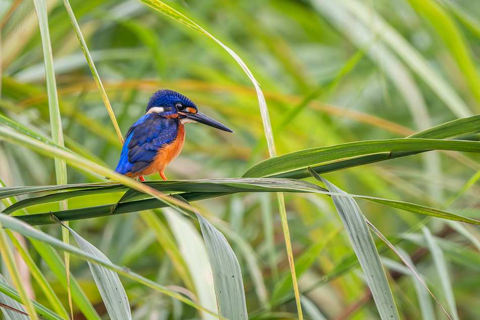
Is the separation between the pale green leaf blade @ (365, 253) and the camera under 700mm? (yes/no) yes
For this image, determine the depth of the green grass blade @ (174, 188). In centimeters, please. 54.1cm
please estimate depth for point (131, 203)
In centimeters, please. 56.0cm
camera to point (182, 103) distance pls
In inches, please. 30.5in
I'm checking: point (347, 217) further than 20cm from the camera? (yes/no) yes
